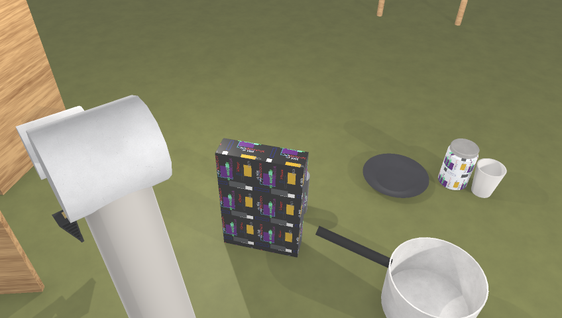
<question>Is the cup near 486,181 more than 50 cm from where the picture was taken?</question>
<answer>Yep.</answer>
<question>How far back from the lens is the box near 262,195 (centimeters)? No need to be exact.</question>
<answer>96 cm.</answer>
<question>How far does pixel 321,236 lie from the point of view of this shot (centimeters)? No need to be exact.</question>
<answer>96 cm.</answer>
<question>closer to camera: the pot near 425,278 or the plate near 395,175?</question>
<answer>The pot.</answer>
